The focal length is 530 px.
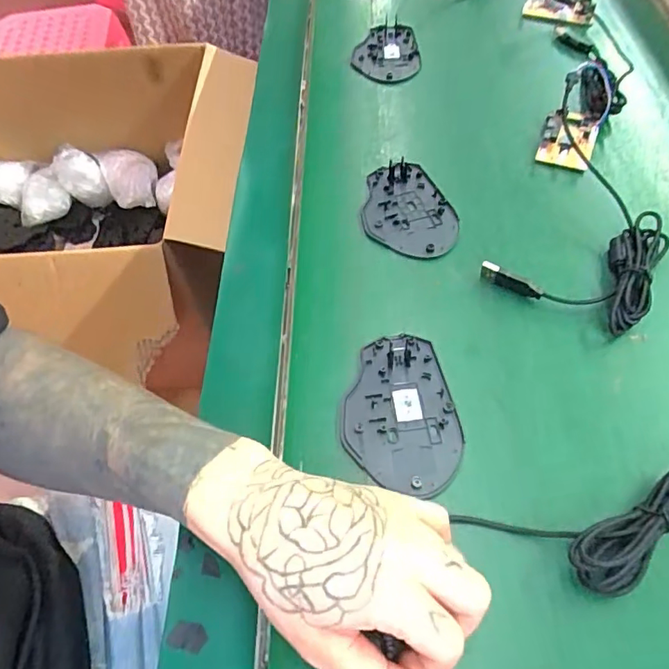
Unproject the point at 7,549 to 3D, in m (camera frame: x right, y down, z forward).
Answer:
(-0.236, 0.155, 0.380)

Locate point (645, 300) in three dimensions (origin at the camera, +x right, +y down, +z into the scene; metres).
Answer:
(0.218, -0.024, 0.369)

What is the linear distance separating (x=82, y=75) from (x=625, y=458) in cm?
91.1

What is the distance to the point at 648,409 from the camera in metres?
0.33

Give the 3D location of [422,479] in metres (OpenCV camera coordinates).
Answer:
(0.053, 0.087, 0.316)

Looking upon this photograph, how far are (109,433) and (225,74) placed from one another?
27.38 inches

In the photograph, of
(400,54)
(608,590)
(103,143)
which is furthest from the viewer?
(103,143)

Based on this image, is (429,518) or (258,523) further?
(429,518)

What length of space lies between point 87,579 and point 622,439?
407 mm

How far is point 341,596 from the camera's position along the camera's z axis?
0.734 ft

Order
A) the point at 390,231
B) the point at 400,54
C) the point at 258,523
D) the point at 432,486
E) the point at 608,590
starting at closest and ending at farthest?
the point at 258,523
the point at 608,590
the point at 432,486
the point at 390,231
the point at 400,54

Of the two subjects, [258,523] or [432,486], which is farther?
[432,486]

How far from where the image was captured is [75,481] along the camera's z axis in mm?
295

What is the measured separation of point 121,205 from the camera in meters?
0.88

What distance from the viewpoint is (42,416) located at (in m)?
0.29

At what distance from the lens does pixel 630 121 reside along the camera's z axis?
1.636ft

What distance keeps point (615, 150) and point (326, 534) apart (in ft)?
1.48

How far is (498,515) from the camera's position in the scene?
0.991 ft

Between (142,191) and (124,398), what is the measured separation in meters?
0.65

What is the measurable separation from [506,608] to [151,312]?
48.9cm

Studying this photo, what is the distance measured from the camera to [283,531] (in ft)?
0.78

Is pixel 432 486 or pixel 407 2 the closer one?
pixel 432 486

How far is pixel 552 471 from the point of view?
31.6cm
